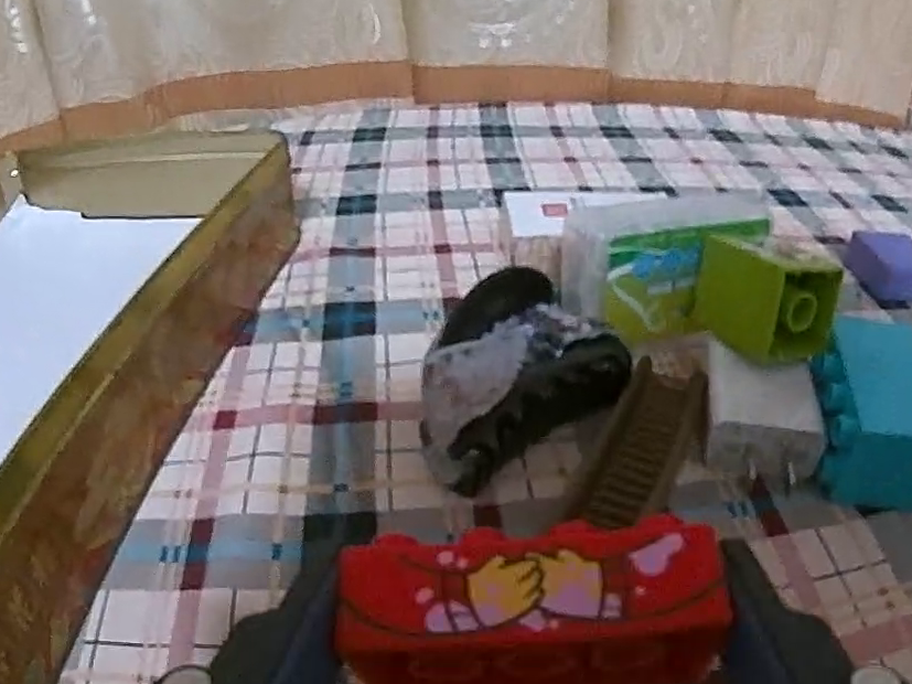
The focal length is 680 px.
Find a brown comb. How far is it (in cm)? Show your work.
Pixel: (639, 444)
Edge pixels: (606, 433), (680, 469)
Size in pixels = √((680 − 606)² + (469 − 433)²) = 82 px
Physical size ≈ 2.4 cm
Distance = focal length × physical size / size in pixels = 680 × 2.4 / 82 = 19.9 cm
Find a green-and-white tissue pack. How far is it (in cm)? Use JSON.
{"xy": [639, 267], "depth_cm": 22.1}
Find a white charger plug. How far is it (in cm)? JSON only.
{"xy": [760, 416], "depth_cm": 19.5}
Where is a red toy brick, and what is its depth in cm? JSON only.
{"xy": [534, 611], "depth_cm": 10.0}
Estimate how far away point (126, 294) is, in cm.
25.8
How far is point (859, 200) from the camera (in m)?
0.394
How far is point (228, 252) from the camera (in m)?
0.231
